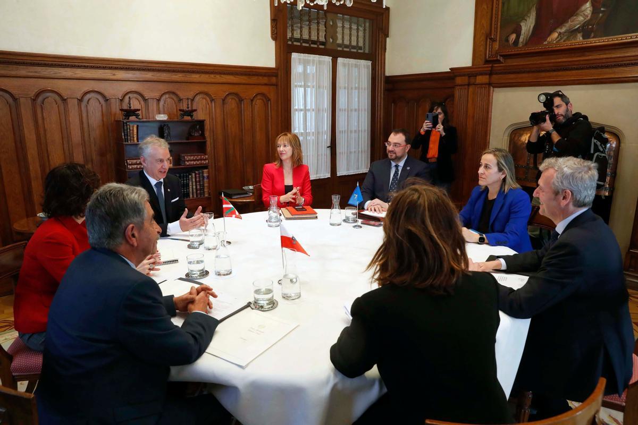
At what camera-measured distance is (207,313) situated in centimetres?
187

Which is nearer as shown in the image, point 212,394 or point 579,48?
point 212,394

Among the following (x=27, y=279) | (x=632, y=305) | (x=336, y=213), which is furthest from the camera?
(x=632, y=305)

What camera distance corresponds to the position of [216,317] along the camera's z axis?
1.84m

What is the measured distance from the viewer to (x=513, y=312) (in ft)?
6.12

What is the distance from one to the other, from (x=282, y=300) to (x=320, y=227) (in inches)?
51.8

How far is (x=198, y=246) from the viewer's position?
2.79m

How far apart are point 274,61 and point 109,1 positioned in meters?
2.12

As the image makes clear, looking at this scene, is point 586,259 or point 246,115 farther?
point 246,115

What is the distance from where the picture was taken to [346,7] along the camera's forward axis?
6.52m

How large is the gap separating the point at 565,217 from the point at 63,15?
4.81m

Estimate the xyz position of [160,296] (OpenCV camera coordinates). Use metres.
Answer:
(-0.56, 0.29, 1.55)

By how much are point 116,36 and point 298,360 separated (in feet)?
14.8

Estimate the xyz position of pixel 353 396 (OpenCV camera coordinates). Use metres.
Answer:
(0.12, 0.65, 1.55)

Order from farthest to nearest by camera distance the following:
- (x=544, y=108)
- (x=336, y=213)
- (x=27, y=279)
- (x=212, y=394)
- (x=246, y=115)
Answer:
(x=246, y=115), (x=544, y=108), (x=336, y=213), (x=27, y=279), (x=212, y=394)

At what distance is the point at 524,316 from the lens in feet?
6.13

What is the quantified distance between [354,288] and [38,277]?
5.04ft

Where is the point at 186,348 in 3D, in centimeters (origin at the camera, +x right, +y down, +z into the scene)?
(-45, 47, 151)

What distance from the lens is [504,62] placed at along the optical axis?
217 inches

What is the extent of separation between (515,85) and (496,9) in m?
0.99

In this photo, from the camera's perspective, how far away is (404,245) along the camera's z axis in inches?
56.6

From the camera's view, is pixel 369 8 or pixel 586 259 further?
pixel 369 8

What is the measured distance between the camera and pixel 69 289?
59.4 inches
